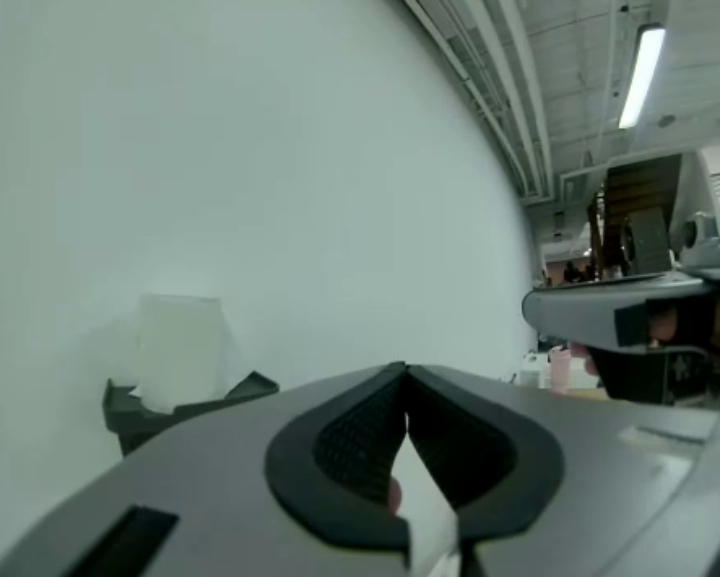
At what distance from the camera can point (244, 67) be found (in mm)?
315

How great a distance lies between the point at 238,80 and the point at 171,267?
0.325m

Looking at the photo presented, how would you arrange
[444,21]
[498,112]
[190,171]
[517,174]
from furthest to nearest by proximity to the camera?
[517,174] > [498,112] > [444,21] > [190,171]

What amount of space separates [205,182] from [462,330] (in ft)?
3.157

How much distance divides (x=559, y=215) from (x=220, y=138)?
18.504ft

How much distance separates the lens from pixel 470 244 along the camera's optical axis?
1100mm

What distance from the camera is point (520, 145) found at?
198.6cm

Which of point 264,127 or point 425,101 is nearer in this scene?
point 264,127

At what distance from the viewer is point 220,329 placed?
0.322m

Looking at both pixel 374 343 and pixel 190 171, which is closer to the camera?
pixel 190 171

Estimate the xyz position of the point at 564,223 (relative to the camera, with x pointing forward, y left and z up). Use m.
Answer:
(3.929, -4.238, 1.219)

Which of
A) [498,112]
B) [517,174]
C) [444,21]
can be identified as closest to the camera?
[444,21]

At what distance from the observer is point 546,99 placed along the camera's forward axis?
1555mm

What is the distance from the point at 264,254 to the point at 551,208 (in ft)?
17.455

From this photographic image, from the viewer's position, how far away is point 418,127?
0.788 metres

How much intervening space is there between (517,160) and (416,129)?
2122 millimetres

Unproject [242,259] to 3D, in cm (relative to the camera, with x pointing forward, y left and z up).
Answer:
(34.8, 17.2, 3.9)

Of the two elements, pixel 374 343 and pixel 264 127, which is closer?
pixel 264 127

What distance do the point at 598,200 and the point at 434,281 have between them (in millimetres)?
5011

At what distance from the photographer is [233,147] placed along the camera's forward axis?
0.325 meters

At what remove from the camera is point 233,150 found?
1.068 ft

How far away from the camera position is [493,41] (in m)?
0.832

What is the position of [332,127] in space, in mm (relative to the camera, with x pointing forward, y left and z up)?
(476, 71, 354)
